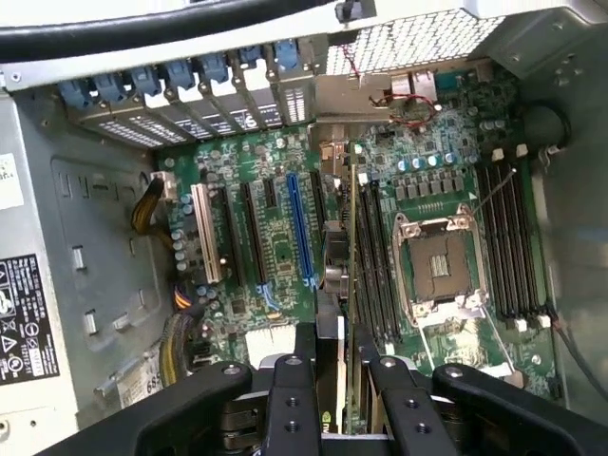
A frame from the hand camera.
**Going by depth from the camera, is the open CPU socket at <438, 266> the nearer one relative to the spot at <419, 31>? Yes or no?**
No.

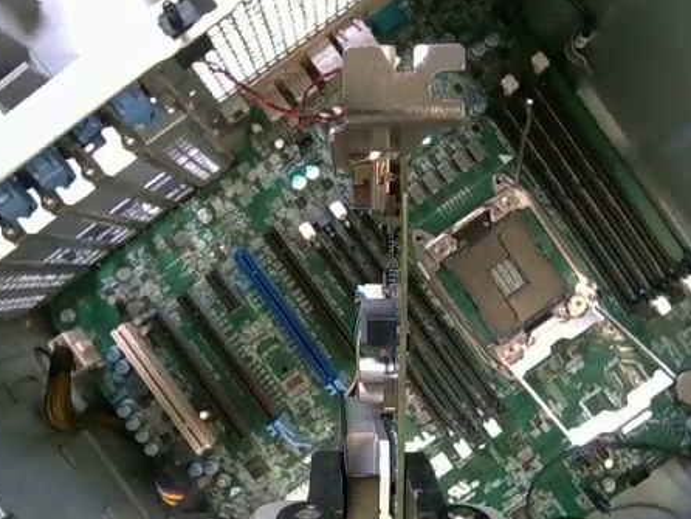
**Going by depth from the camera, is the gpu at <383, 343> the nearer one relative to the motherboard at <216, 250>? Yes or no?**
Yes.

